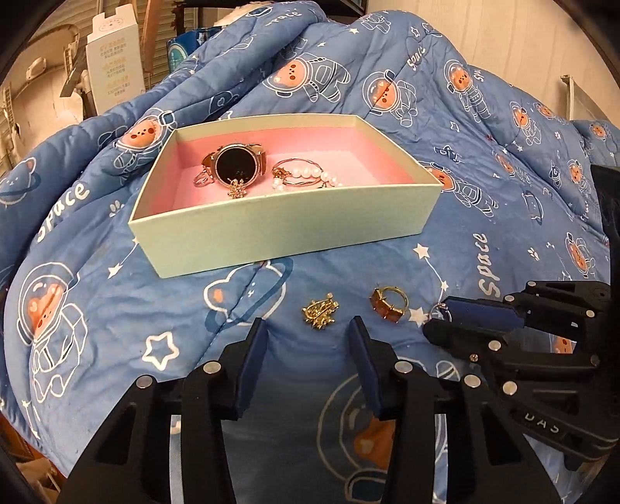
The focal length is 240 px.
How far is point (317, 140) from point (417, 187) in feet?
0.50

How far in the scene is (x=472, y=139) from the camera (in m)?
0.33

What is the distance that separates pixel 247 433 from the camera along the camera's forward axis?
0.273 feet

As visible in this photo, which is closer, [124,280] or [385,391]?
[385,391]

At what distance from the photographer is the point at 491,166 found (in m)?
0.31

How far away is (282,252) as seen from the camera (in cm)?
14.9

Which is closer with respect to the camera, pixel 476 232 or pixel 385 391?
pixel 385 391

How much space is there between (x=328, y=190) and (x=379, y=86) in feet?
0.94

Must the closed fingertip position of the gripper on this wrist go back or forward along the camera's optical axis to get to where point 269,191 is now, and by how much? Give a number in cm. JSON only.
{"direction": "forward", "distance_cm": 6.7}

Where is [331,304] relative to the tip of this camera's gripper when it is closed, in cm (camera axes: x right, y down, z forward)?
(1.3, -1.0, 0.2)

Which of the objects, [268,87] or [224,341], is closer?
[224,341]

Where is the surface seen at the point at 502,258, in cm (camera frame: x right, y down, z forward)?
(18.1, -0.2, 17.0)

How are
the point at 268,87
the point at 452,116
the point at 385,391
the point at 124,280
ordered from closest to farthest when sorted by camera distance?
the point at 385,391, the point at 124,280, the point at 268,87, the point at 452,116

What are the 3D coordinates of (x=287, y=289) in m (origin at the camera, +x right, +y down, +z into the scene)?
(-0.013, 0.017, 0.139)

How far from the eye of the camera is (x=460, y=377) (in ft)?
0.34

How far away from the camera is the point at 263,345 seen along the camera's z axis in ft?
0.35

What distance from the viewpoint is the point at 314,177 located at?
0.22m

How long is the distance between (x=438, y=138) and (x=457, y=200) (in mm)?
177

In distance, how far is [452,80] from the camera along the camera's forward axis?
0.932 ft

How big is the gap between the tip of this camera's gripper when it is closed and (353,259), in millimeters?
54

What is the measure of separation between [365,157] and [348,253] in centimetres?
13.6

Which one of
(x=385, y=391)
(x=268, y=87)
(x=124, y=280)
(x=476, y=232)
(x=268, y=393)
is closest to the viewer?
(x=385, y=391)

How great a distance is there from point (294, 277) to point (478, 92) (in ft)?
1.65

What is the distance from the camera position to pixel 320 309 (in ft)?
0.42

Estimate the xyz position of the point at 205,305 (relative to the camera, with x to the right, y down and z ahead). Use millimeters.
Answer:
(-59, 25, 125)

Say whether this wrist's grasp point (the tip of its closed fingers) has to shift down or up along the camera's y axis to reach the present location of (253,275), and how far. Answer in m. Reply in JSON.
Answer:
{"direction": "up", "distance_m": 0.026}

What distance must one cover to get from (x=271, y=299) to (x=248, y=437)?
0.08 meters
